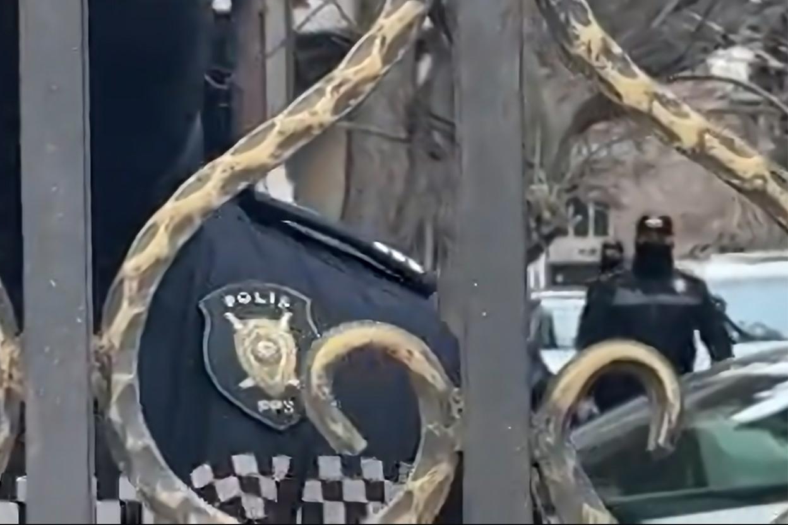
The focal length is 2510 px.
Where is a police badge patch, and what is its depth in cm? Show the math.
Location: (259, 348)
Endpoints: (245, 282), (276, 428)
Apparent span = sqrt((276 - 245)**2 + (428 - 282)**2) = 149 px
Physical span ~ 8.4 cm
Depth = focal length * physical span / apparent span = 2510 * 8.4 / 149 = 141.5 cm
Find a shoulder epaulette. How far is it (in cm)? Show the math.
Location: (340, 241)
Endpoints: (240, 196), (435, 284)
Apparent span = sqrt((435 - 240)**2 + (284 - 196)**2) = 214 px
Physical span ~ 12.8 cm
Depth = focal length * physical span / apparent span = 2510 * 12.8 / 214 = 150.1 cm
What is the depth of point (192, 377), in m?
1.406
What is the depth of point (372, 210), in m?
2.105
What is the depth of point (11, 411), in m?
1.035
